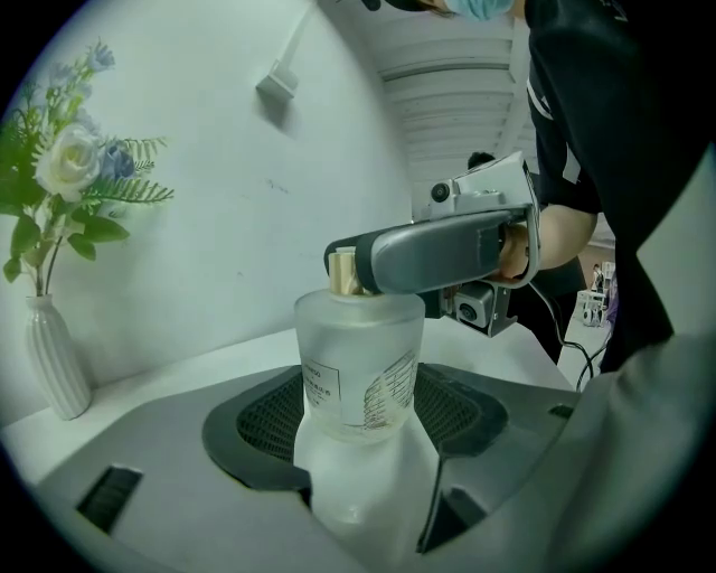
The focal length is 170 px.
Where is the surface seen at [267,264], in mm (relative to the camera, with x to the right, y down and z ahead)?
(-197, -44, 342)

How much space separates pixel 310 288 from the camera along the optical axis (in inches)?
18.54

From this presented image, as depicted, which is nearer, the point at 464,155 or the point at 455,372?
the point at 455,372

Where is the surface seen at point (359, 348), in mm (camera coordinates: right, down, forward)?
(1, 26, 67)

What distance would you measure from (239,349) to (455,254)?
1.129 ft

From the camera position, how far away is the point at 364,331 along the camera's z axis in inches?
2.61

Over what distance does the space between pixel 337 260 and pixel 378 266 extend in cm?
2.4

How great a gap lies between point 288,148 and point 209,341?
0.466 meters

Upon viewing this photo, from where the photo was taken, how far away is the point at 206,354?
22.2 centimetres

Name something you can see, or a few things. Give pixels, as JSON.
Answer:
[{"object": "black cable", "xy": [571, 344]}]

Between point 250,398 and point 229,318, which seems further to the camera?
point 229,318

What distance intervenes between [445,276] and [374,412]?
0.071m

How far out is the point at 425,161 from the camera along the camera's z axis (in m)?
2.423

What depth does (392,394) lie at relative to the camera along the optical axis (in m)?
0.070

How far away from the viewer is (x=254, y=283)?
12.42 inches

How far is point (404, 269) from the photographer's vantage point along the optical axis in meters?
0.061

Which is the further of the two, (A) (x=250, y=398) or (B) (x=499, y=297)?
(B) (x=499, y=297)

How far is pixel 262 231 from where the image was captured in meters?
0.321
